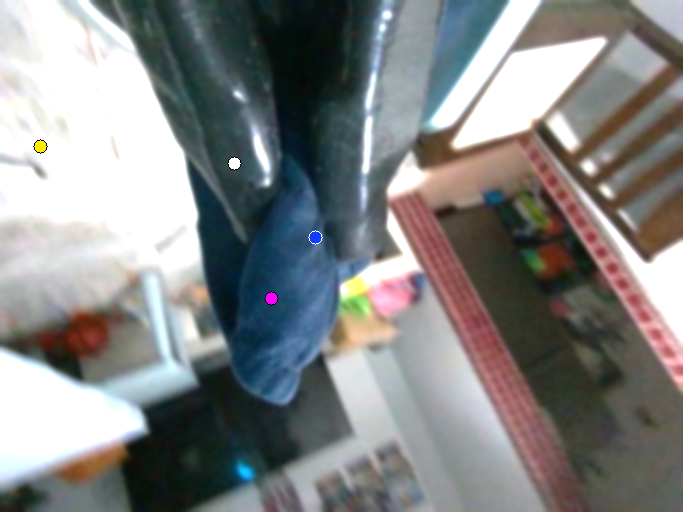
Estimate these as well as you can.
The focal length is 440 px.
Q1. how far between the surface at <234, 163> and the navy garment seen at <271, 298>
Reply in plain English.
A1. Around 23 millimetres, point to point.

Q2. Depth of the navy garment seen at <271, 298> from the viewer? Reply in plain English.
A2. It's 73 millimetres away.

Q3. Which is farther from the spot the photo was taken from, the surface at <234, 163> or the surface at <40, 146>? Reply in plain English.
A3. The surface at <40, 146> is further away.

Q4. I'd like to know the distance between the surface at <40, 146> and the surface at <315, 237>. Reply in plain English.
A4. Looks like 1233 millimetres.

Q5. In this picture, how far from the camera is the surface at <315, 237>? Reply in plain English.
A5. I'd say 73 millimetres.

